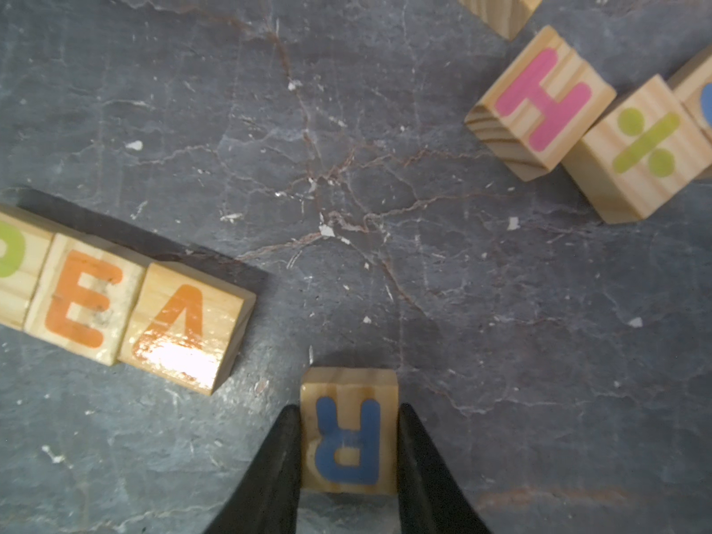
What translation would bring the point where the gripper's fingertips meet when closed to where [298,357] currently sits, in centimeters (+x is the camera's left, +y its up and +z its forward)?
(1.9, 1.9, 0.7)

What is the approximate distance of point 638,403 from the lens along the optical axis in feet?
0.351

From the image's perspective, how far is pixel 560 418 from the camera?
0.349ft

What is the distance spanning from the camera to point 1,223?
8.7cm

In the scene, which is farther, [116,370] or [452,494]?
[116,370]

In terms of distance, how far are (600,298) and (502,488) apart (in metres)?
0.070

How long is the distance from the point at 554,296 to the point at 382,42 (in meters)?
0.102

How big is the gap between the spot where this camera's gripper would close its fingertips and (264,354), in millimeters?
37

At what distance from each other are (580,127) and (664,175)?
0.029 meters

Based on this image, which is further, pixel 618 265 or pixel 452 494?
pixel 618 265

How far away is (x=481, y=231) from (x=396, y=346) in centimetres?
4.8

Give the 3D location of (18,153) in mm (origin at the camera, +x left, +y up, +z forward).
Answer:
(117, 37, 100)

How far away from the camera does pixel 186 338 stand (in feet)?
0.292

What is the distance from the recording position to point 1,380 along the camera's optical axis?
10.2 cm

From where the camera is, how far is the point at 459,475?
10.6 cm

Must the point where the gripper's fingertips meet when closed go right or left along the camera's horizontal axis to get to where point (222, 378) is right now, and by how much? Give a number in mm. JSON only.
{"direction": "left", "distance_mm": 42}

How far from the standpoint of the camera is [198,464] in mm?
104

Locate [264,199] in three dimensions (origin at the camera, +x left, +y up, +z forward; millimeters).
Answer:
(32, 22, 103)

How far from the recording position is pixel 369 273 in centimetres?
10.4

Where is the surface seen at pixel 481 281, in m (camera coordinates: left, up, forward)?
(-0.043, -0.005, 0.105)

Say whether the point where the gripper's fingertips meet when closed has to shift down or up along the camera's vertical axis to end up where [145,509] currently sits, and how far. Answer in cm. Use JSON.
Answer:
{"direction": "down", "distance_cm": 3.0}

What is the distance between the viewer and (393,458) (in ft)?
0.295

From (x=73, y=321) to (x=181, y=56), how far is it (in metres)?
0.088

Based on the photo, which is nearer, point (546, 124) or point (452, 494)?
point (452, 494)

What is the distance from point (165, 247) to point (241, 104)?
0.175 feet
